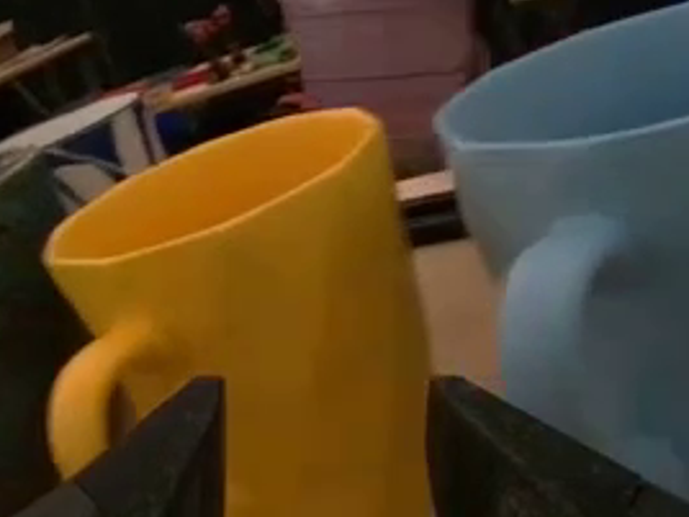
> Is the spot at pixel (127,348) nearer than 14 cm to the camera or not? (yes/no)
No
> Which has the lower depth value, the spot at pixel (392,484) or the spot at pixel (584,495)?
The spot at pixel (584,495)
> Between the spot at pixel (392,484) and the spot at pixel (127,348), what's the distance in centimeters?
About 8.0 cm
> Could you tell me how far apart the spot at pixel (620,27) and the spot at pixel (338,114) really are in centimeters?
About 7.5 cm
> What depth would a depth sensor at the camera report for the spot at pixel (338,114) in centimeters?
About 23.0 cm
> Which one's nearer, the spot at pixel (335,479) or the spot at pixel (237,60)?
The spot at pixel (335,479)
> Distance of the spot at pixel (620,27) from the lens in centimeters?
About 21.8 cm
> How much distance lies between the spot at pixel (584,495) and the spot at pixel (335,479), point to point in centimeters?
About 13.9 cm
